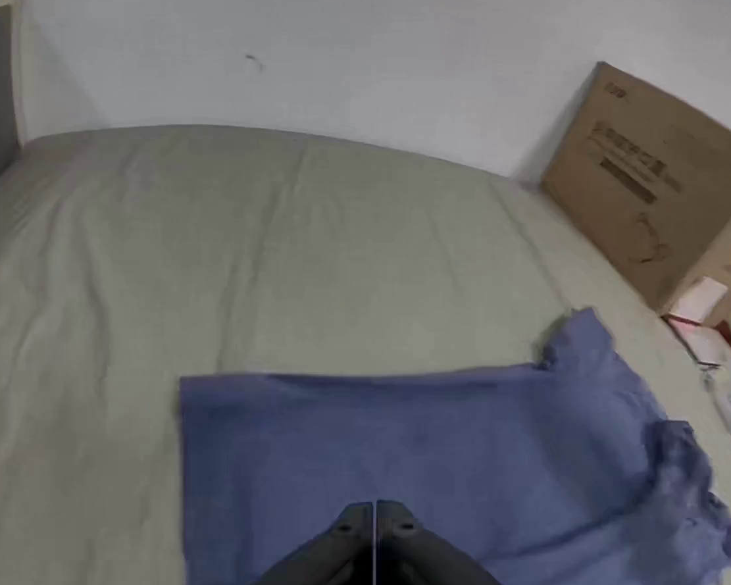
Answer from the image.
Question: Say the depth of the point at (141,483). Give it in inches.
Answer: About 8.7 in

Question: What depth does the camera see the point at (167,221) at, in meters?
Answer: About 0.470 m

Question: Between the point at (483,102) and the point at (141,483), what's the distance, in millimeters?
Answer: About 1089 mm

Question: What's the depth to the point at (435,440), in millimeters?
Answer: About 318 mm

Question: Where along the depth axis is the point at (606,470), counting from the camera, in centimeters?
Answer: About 33.5 cm

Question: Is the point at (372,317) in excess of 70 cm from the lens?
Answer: No

